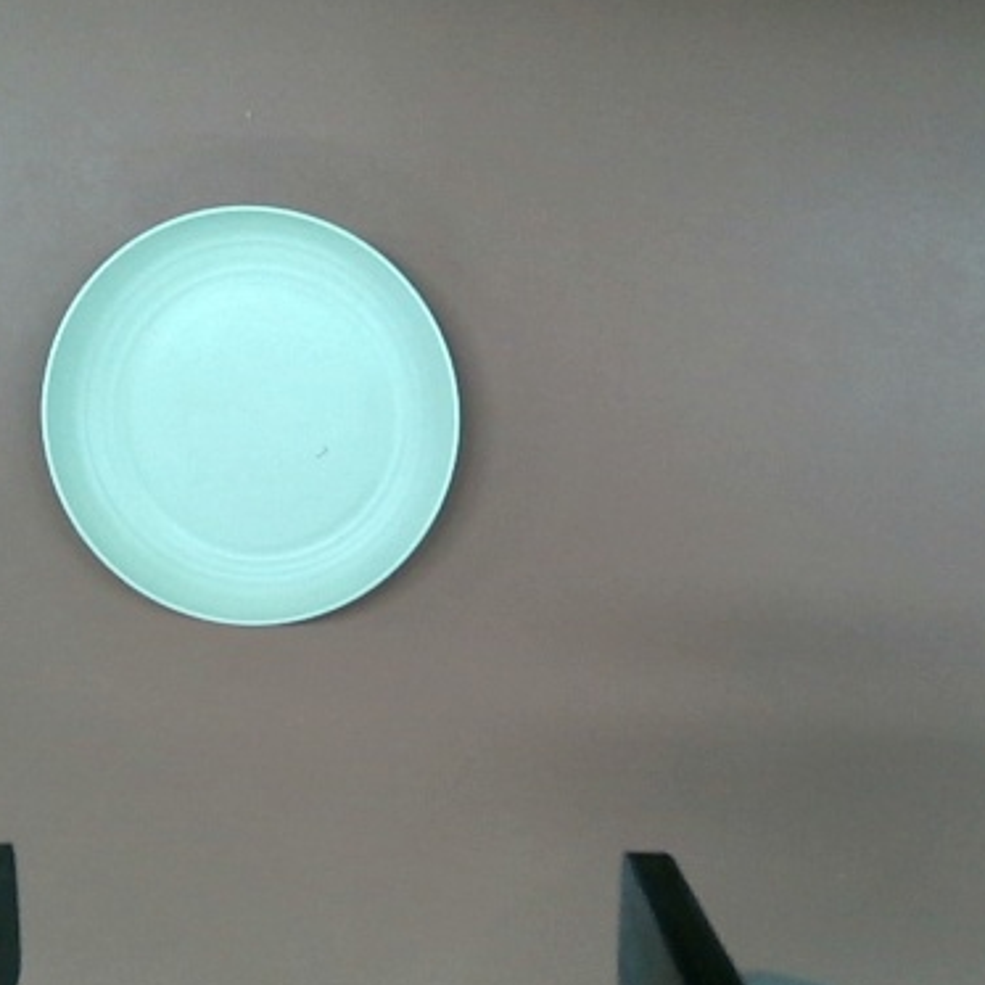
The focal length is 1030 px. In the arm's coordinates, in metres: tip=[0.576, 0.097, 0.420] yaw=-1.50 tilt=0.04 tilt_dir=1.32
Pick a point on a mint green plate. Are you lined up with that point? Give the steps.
Mint green plate: at (249, 389)
Going straight down, the gripper lands at: (395, 528)
Error right in the image ≈ -0.081 m
Error up in the image ≈ 0.078 m
Image right, in the arm's axes = (cos(yaw), sin(yaw)) = (cos(-1.50), sin(-1.50)) = (0.071, -0.997)
Image up, in the arm's axes = (-sin(yaw), cos(yaw)) = (0.997, 0.071)
Move = error right × image right + error up × image up = -0.081 × (0.071, -0.997) + 0.078 × (0.997, 0.071) = (0.072, 0.086) m
New position = tip + move = (0.576, 0.097) + (0.072, 0.086) = (0.648, 0.183) m
Distance to move = √(0.072² + 0.086²) = 0.112 m
Lined up (within 0.02 m)? 0.112 ≥ 0.02, so no
